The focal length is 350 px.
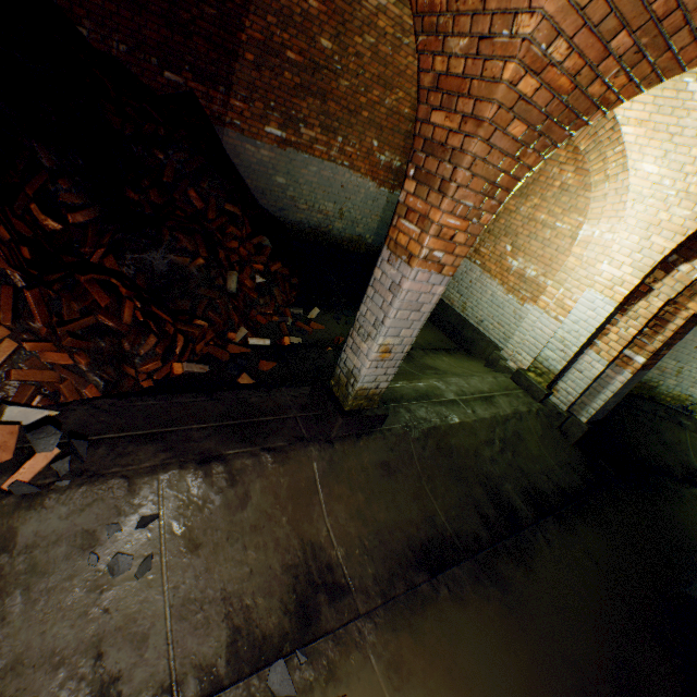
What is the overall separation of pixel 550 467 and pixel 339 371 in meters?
3.58

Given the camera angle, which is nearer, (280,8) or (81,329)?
(81,329)

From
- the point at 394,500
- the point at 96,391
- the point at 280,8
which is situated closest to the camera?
the point at 96,391

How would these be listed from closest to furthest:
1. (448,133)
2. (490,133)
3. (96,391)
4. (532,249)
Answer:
1. (490,133)
2. (448,133)
3. (96,391)
4. (532,249)

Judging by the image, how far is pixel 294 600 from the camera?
8.20ft

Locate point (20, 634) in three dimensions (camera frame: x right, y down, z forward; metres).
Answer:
(-1.76, 1.53, 1.87)

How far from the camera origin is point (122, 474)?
2445mm

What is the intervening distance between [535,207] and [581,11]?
17.9 ft

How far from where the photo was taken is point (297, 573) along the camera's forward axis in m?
2.64

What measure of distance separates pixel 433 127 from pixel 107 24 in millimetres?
4988

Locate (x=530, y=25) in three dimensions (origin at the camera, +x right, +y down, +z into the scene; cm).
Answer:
(89, -157, 169)

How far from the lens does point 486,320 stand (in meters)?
7.30

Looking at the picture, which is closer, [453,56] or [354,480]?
[453,56]

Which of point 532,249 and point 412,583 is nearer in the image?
point 412,583

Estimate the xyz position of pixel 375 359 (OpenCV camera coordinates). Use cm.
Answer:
(25, 11, 321)

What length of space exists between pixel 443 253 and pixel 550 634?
350 cm

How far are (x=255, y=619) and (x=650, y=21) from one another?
13.6 feet

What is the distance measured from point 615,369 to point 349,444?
14.4 feet

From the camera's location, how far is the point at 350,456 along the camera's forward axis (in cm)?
344

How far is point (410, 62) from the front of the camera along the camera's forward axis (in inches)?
229

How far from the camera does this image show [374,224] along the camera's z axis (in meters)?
8.27

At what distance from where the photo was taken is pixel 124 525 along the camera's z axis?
233 cm

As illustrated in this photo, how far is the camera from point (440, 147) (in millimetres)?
2400
